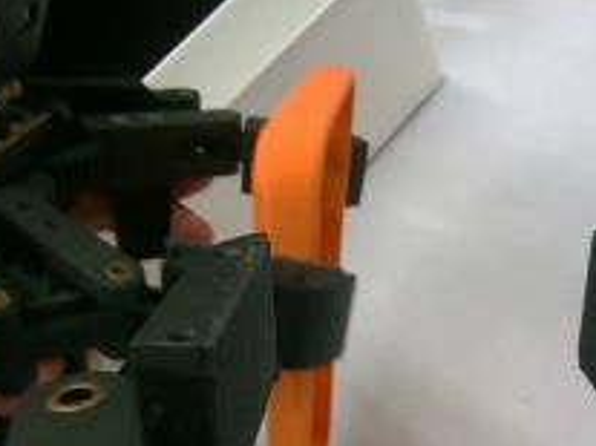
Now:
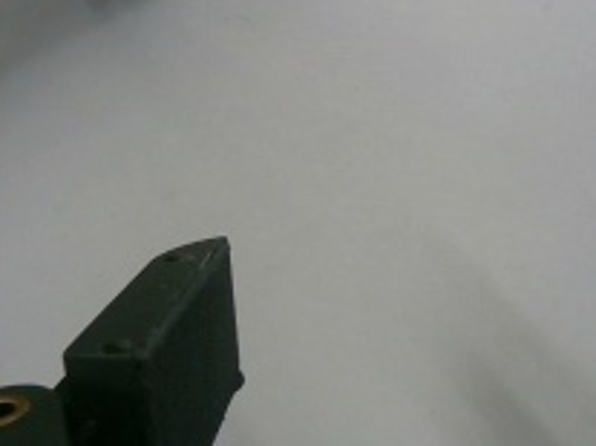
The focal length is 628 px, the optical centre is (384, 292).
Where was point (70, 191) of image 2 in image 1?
out of view
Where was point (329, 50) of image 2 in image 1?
out of view
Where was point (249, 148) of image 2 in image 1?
out of view
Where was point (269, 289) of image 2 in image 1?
out of view
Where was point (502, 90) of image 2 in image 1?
out of view
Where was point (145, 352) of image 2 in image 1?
on the gripper
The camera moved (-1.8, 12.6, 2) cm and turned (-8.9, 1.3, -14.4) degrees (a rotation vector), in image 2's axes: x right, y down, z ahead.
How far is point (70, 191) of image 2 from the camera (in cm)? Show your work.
Match in image 1: out of view, so can't triangulate
Depth by eye ≈ 25.8 cm
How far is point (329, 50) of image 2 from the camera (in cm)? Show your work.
Match in image 1: out of view, so can't triangulate
Depth by eye ≈ 26.1 cm
